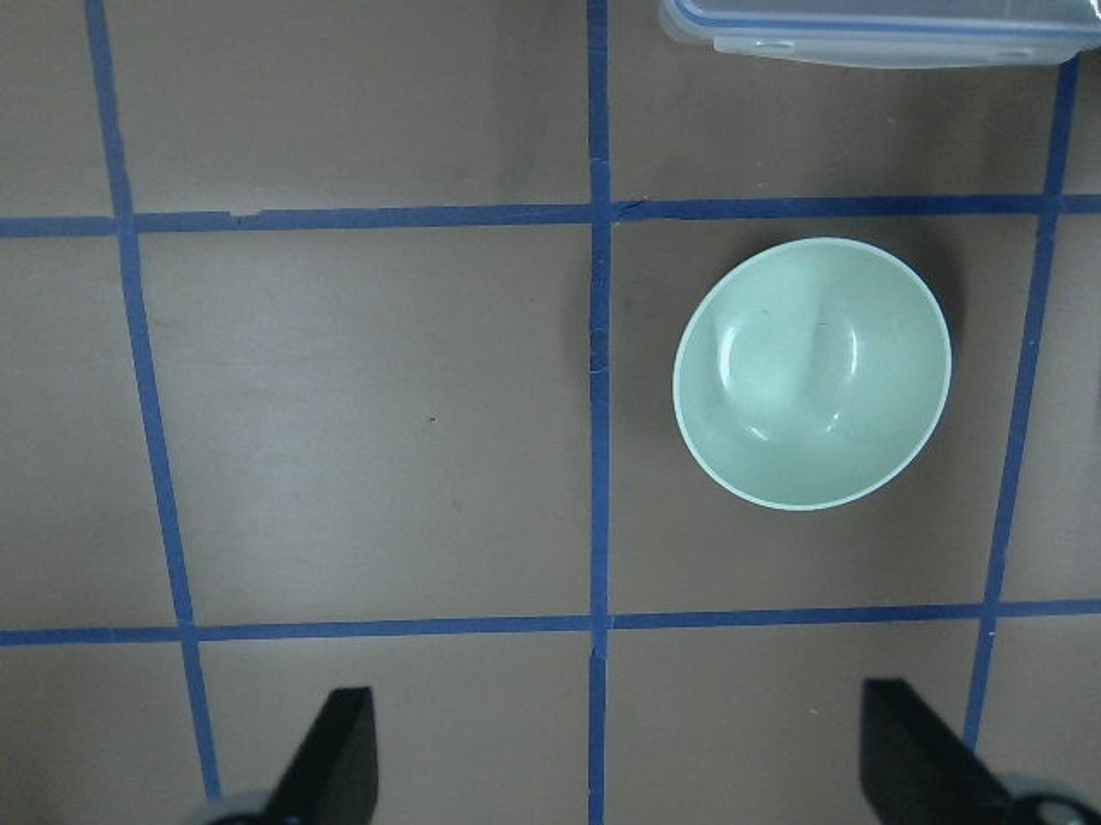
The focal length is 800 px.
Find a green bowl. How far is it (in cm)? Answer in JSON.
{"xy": [812, 370], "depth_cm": 43.9}
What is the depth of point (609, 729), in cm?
50.2
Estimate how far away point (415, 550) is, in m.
0.466
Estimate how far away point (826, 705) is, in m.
0.501
